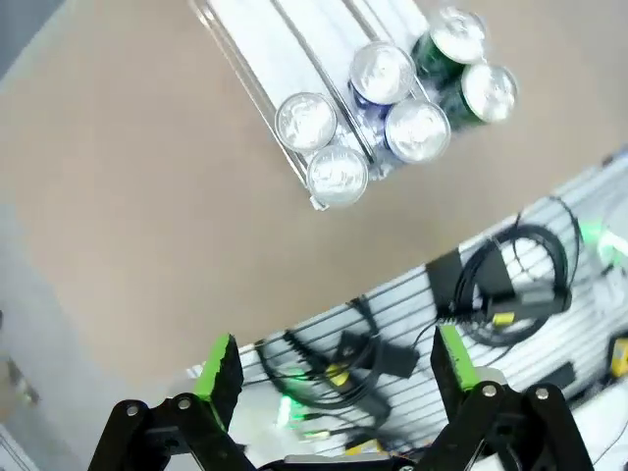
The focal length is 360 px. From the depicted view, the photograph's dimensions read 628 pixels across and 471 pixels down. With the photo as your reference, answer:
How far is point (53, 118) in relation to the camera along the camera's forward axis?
43.7cm

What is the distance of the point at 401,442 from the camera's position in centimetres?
64.7

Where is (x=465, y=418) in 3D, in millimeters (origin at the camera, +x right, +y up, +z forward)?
(41, -48, 81)

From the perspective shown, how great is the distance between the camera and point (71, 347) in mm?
1666

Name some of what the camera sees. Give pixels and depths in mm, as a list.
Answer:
- slotted rail (312, 57): 380 mm

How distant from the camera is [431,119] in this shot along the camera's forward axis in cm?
25.7

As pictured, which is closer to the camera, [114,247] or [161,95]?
[161,95]

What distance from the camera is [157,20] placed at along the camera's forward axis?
1.270 ft

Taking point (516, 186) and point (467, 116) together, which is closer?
point (467, 116)

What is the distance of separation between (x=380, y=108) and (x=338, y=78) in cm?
13.2

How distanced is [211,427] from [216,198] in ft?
1.25

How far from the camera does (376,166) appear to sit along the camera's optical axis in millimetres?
402

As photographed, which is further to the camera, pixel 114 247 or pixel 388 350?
pixel 388 350

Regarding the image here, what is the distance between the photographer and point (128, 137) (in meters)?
0.43

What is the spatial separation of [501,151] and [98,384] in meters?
2.22

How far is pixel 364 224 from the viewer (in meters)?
0.43

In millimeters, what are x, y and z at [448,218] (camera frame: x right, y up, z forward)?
(166, 26, 414)

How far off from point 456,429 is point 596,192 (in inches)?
26.43
